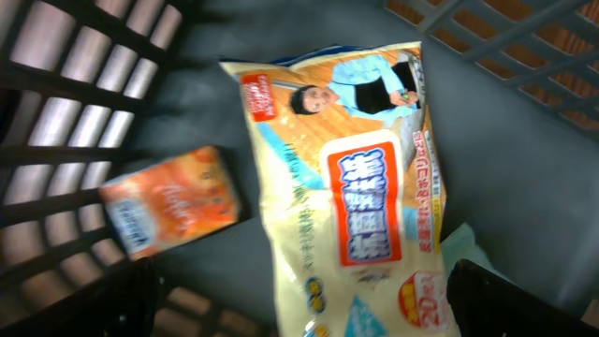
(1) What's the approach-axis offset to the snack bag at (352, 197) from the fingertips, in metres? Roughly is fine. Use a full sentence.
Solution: The forward distance from the fingertips along the approach axis to the snack bag at (352, 197) is 0.09 m.
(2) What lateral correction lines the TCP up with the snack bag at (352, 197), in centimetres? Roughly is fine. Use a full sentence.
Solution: With respect to the gripper tips, the lateral displacement of the snack bag at (352, 197) is 3 cm to the right.
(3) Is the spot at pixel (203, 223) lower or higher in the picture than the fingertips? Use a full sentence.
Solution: The spot at pixel (203, 223) is higher in the picture.
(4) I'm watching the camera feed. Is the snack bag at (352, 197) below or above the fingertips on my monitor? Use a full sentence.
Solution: The snack bag at (352, 197) appears above the fingertips in the image.
